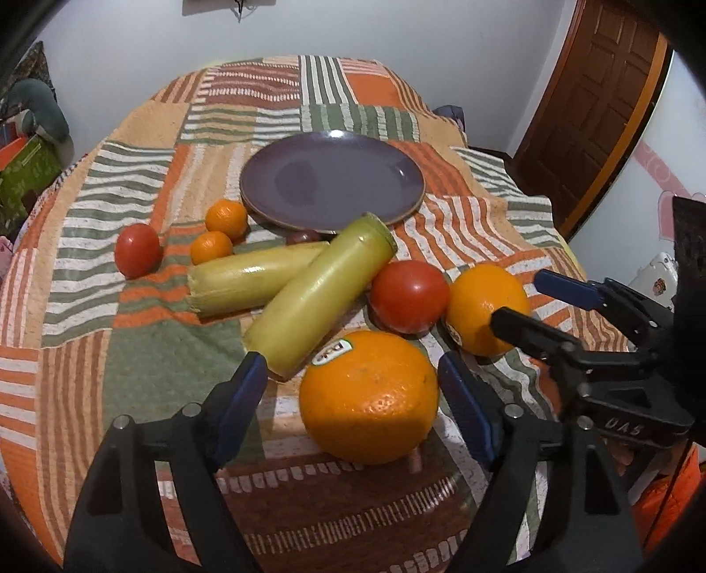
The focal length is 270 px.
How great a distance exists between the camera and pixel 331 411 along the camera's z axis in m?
0.100

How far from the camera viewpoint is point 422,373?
4.42 inches

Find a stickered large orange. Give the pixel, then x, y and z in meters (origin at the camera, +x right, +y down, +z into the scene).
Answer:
(369, 397), at (0.006, 0.044, 0.100)

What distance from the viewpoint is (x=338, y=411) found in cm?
9.9

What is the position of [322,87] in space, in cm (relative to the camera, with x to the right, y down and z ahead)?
(-6.4, -40.0, 44.0)

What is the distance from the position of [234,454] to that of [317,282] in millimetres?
97

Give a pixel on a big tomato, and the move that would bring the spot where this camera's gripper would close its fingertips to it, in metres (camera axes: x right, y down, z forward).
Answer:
[409, 295], offset (0.033, -0.028, 0.026)

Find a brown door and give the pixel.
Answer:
(587, 110)

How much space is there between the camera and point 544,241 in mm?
276

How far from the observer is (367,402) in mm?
99

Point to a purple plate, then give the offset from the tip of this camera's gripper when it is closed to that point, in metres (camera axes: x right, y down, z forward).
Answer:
(333, 179), offset (-0.022, -0.150, 0.149)

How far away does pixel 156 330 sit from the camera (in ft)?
0.482

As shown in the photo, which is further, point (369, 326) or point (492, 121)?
point (492, 121)

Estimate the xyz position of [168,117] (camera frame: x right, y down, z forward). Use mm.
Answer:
(-299, -271, 297)

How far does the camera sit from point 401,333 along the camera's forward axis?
0.178 metres

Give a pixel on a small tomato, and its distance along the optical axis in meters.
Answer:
[137,250], 0.166 meters

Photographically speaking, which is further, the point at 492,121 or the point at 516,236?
the point at 492,121

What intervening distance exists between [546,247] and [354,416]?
304 millimetres

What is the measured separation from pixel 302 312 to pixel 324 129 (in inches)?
14.64

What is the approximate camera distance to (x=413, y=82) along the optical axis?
3.864 ft

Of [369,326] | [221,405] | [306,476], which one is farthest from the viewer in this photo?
[369,326]

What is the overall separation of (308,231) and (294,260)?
0.135ft
